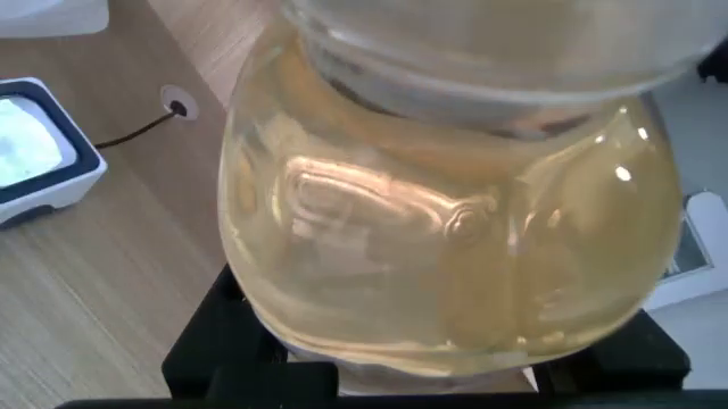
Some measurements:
Is it more than 28cm from the camera to the surface at [132, 135]? (Y/N)

Y.

Can you measure the surface at [65, 245] to the surface at [132, 135], in centimetres?

15.7cm.

Which object, the surface at [170, 243] or the surface at [182, 18], has more distance to the camera?

The surface at [182, 18].

